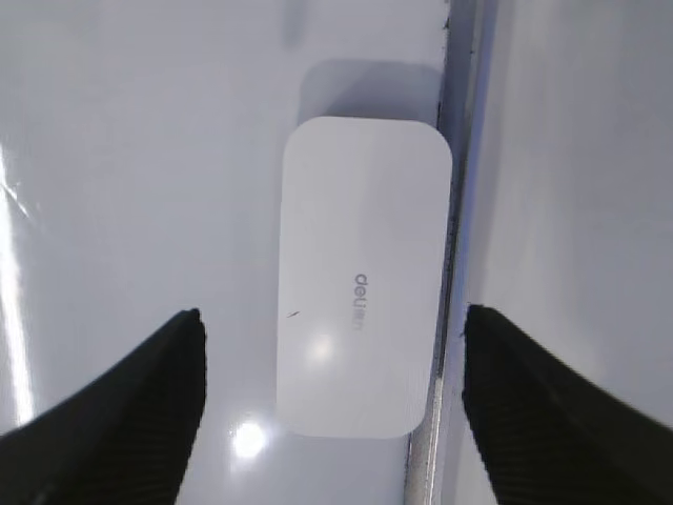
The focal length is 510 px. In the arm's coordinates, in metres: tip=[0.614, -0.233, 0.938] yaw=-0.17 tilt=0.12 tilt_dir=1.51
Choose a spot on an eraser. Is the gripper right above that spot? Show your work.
Eraser: at (363, 276)
Spot straight below the gripper: (332, 244)
Error right in the image ≈ 0.011 m
Error up in the image ≈ -0.012 m
Image right, in the arm's axes = (cos(yaw), sin(yaw)) = (cos(-0.17), sin(-0.17)) = (0.986, -0.169)
Image up, in the arm's axes = (-sin(yaw), cos(yaw)) = (0.169, 0.986)
Move = error right × image right + error up × image up = 0.011 × (0.986, -0.169) + (-0.012) × (0.169, 0.986) = (0.009, -0.014) m
New position = tip + move = (0.614, -0.233) + (0.009, -0.014) = (0.623, -0.247) m
Length of the move = √(0.009² + (-0.014)²) = 0.017 m
Lined up (within 0.02 m)? 0.017 < 0.02, so yes
